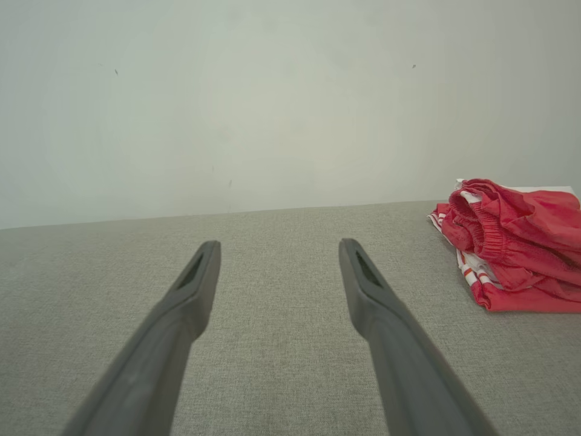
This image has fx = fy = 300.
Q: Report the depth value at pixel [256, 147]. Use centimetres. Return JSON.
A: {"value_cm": 62.0}
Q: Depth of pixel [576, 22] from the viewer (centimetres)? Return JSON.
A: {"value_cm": 49.9}
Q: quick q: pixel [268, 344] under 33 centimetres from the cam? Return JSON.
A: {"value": true}
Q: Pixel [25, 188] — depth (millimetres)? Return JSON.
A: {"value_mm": 680}
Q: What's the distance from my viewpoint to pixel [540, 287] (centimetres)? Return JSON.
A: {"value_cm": 25.9}
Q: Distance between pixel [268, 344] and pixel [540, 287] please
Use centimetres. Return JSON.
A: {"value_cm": 24.3}
